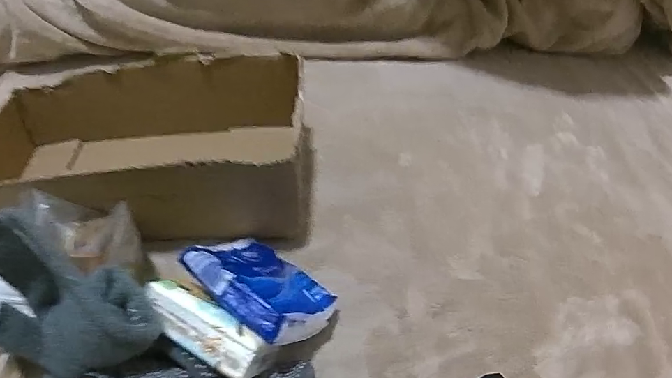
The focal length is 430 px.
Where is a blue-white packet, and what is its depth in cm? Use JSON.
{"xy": [244, 275], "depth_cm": 21.4}
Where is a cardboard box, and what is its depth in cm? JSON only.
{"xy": [193, 139], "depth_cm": 33.4}
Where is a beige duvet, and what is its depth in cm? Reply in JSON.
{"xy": [601, 231], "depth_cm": 26.0}
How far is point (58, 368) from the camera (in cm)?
21.0
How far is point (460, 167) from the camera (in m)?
0.304
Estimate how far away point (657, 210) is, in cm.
26.8
